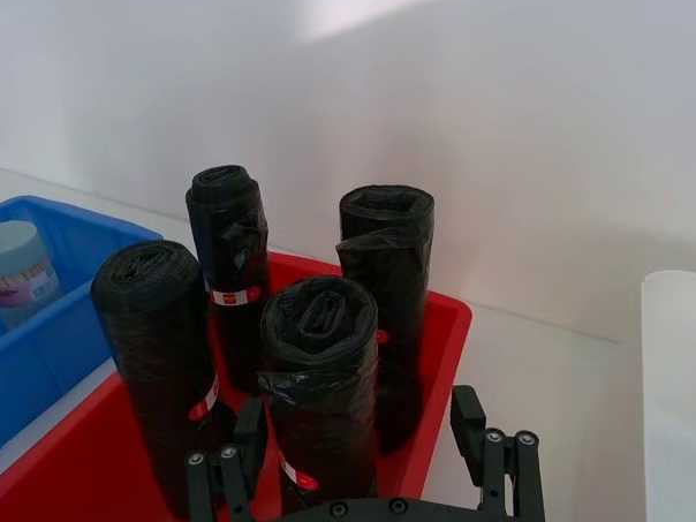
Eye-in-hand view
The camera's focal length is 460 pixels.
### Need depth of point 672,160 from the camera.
about 294 mm

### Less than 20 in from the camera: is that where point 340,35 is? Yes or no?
yes

